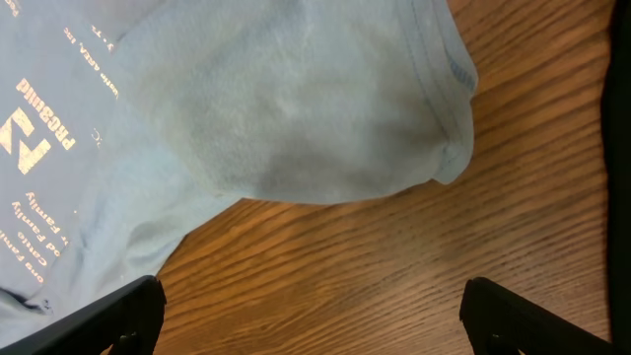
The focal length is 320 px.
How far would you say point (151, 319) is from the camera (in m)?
0.089

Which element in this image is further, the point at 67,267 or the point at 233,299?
the point at 67,267

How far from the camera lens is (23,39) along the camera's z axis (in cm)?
21.6

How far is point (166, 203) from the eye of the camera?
0.734ft

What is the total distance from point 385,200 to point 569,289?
0.354 feet

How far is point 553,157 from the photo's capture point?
0.154 metres

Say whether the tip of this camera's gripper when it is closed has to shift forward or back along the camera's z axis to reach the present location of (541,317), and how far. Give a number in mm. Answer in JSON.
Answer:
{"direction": "back", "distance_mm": 28}

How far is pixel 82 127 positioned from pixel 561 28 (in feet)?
0.942

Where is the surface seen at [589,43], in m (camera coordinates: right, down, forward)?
(0.121, -0.058, 0.139)

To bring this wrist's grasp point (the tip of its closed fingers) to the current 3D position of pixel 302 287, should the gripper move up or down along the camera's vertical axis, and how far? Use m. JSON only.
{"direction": "down", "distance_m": 0.040}

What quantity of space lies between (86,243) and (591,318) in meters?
0.345

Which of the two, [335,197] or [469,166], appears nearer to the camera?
[469,166]

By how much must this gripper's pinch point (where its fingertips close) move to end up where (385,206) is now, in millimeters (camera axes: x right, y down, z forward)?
(42, -17, 88)

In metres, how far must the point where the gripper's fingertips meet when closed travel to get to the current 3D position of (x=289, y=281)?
0.127

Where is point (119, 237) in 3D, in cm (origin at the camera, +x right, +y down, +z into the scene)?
(-14.9, 4.7, 24.5)

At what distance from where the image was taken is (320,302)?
0.214 m

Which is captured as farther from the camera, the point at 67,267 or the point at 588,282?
the point at 67,267

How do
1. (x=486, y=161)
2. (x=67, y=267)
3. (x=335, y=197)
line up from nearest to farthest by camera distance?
1. (x=486, y=161)
2. (x=335, y=197)
3. (x=67, y=267)

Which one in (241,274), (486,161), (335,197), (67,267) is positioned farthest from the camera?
(67,267)

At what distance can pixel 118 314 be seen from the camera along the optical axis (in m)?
0.073

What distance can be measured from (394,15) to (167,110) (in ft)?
0.477

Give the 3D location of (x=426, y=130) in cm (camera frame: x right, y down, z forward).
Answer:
(5.9, -2.4, 16.6)

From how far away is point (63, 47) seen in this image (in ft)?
0.686

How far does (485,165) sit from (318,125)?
0.090 meters

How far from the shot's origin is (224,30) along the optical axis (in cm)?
17.8

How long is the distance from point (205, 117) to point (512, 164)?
173 millimetres

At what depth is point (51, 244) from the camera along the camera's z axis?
26.8 centimetres
